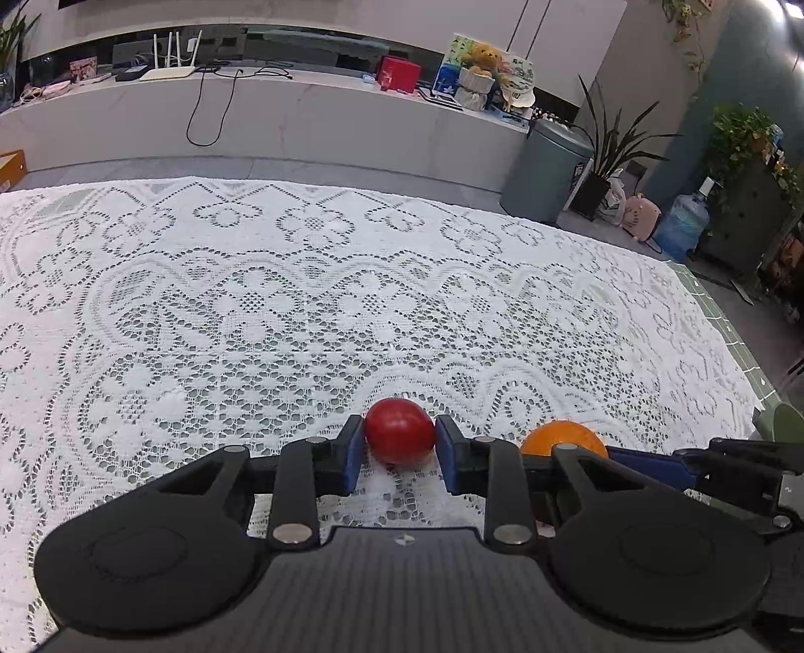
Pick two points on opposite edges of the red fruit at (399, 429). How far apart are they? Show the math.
Physical size ≈ 2.8 cm
Opposite edges: (399, 398), (399, 465)
Size in pixels = 465 − 398 = 67 px
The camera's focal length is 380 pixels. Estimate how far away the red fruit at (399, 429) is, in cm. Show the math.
Distance from the camera = focal length × physical size ÷ size in pixels = 380 × 2.8 ÷ 67 = 15.9 cm
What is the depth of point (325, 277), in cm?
23.8
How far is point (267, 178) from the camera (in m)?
1.11
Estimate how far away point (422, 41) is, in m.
1.16
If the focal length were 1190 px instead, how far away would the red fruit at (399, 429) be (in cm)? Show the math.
Distance from the camera = focal length × physical size ÷ size in pixels = 1190 × 2.8 ÷ 67 = 49.7 cm
